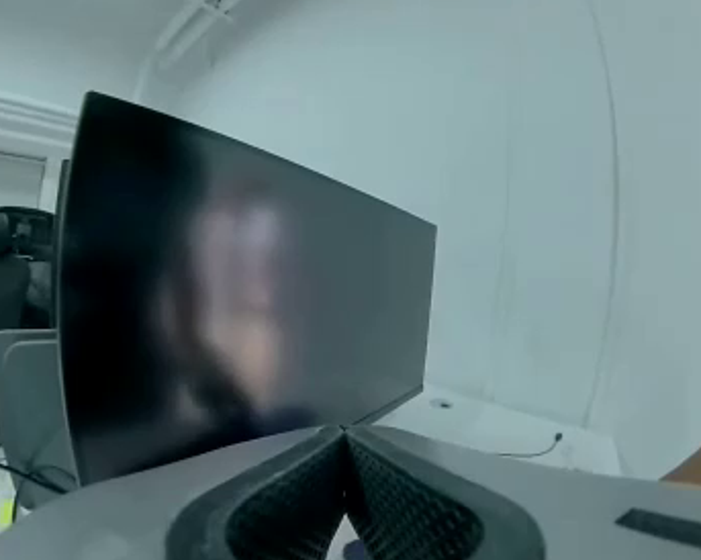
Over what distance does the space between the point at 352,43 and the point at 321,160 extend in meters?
0.636

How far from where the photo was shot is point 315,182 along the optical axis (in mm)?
333

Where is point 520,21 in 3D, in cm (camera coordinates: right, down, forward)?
(61.4, -91.6, 83.0)

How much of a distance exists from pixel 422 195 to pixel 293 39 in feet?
4.748

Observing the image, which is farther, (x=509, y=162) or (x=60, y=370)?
(x=509, y=162)

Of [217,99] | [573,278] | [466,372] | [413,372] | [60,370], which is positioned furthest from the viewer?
[217,99]

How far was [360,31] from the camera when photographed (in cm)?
128.0

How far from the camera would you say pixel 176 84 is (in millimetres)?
2407

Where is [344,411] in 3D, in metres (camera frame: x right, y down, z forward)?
(-0.008, 0.190, 0.423)

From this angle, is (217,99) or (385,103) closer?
(385,103)

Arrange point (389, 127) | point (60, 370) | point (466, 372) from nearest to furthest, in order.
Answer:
point (60, 370) < point (466, 372) < point (389, 127)

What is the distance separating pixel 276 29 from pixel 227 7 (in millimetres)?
425

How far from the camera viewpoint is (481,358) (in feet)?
2.902

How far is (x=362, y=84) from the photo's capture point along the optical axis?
1252 mm

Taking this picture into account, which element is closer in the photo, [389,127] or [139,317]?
[139,317]

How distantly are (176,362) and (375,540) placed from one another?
207mm

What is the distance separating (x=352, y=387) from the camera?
43.2cm

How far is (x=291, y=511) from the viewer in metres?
0.077

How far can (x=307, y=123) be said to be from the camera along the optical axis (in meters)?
1.455

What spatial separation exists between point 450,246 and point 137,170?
36.41 inches

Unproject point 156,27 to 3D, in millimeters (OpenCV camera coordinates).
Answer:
(-1694, -2250, 1969)

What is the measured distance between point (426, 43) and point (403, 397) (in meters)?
1.304

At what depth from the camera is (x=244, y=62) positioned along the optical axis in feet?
6.343
